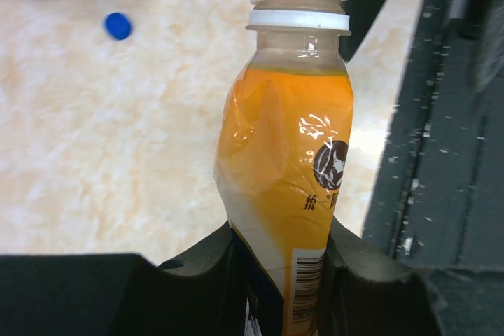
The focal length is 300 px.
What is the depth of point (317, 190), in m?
0.080
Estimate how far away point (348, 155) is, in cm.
33.5
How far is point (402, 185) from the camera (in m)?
0.329
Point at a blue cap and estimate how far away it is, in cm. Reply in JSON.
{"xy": [117, 24], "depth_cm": 35.6}
